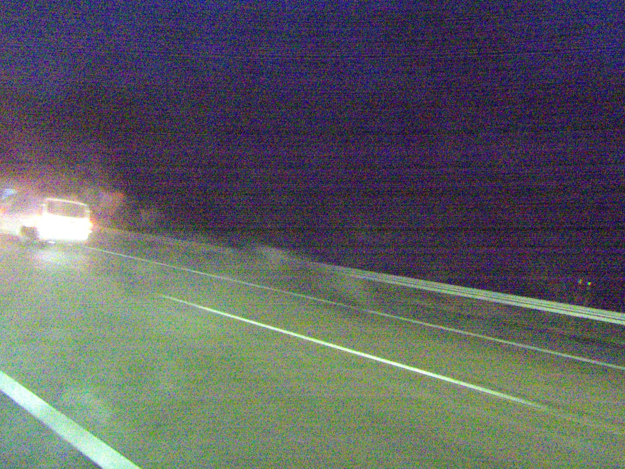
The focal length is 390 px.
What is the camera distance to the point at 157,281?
986 centimetres

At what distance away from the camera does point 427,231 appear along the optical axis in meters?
18.4

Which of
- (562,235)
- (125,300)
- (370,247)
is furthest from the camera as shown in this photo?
(370,247)

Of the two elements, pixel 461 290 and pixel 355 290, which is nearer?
pixel 461 290

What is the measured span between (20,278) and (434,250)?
15.7 meters

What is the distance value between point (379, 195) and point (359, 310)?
11.9 meters

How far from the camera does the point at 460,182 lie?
81.6 ft

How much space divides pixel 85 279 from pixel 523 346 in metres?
9.85

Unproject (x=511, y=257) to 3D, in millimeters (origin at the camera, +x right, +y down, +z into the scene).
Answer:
(9148, 1015, 17208)

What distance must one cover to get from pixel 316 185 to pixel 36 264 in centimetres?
1730

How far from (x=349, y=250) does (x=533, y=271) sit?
8.69 m

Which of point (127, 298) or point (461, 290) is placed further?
point (461, 290)

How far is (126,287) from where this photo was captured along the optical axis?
8.93 meters

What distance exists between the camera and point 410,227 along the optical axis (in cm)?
1794

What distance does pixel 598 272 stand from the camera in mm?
18261

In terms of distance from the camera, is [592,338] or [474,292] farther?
[474,292]

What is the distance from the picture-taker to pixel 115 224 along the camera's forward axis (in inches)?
1293

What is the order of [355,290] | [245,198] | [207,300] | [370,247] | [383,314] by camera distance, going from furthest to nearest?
1. [245,198]
2. [370,247]
3. [355,290]
4. [383,314]
5. [207,300]

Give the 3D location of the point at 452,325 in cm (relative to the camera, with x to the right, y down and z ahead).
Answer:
(329, 206, 883)

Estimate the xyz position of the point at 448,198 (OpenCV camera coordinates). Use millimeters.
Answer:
(6837, -1722, 19085)

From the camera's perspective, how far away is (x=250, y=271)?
17.0 m

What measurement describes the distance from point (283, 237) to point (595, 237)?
15525 millimetres

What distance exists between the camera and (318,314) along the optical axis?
852 cm
